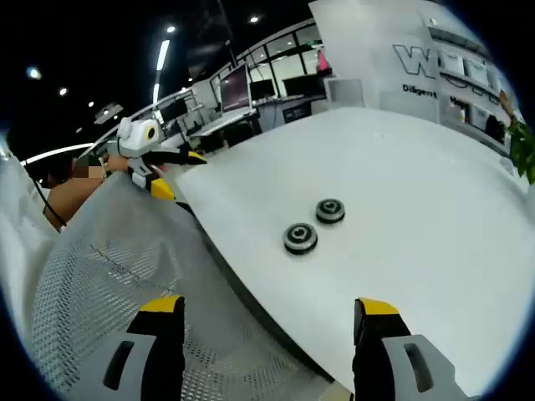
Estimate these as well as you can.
- How wide is the small metal wheel @ (299,236), for grasping purposes?
- 42 millimetres.
